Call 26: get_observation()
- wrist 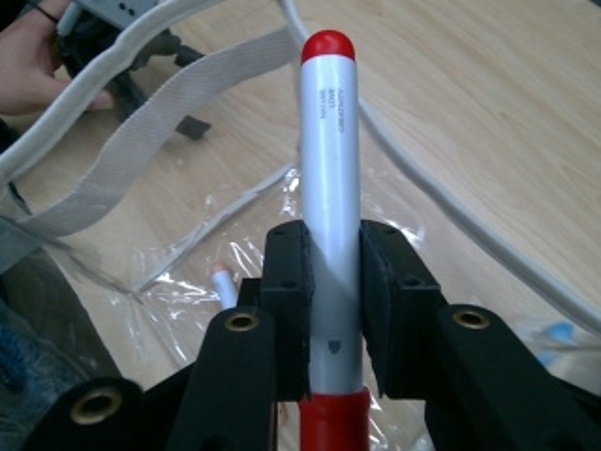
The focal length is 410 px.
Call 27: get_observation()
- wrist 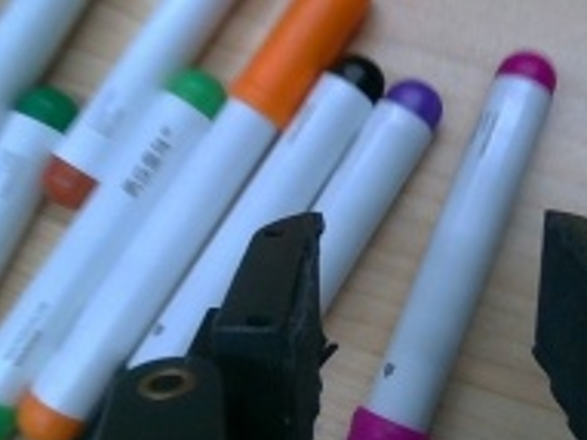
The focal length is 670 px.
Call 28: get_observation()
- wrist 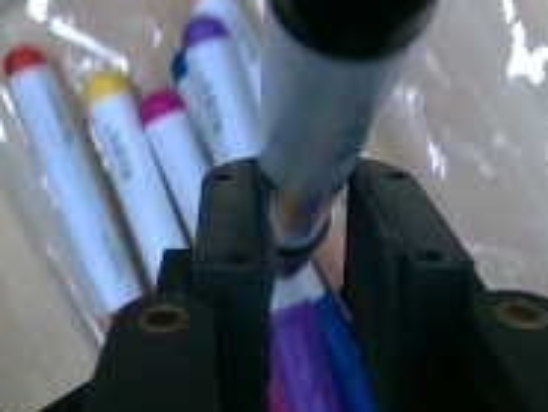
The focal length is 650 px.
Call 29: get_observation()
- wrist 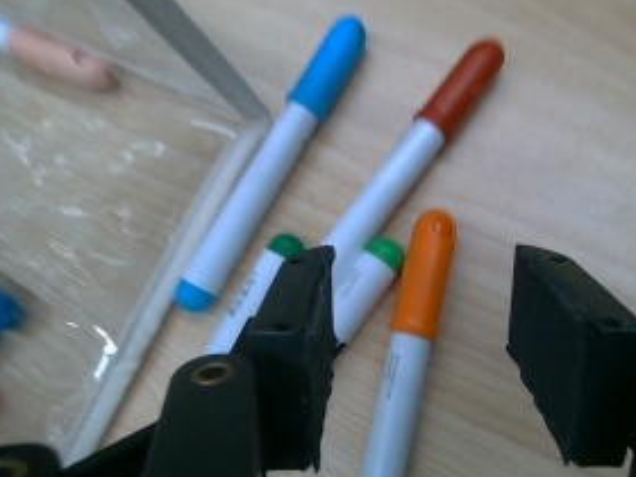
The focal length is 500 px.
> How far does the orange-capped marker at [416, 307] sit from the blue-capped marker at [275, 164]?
77 millimetres
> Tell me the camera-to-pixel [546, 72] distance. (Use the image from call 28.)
216 millimetres
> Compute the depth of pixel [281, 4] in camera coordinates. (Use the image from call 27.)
180 millimetres
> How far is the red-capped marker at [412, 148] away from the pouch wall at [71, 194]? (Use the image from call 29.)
146 millimetres
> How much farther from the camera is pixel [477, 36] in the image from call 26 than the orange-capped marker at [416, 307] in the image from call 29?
263 millimetres
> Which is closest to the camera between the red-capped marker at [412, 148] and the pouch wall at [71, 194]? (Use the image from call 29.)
the red-capped marker
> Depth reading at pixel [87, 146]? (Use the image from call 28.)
210 millimetres
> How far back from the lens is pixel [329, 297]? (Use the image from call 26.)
108 millimetres
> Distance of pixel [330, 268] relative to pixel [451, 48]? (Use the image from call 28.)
84 millimetres
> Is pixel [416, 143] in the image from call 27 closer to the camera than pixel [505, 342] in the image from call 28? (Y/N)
N
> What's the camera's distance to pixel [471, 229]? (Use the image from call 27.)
145 millimetres
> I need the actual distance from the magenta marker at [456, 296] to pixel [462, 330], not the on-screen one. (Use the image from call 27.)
8 millimetres
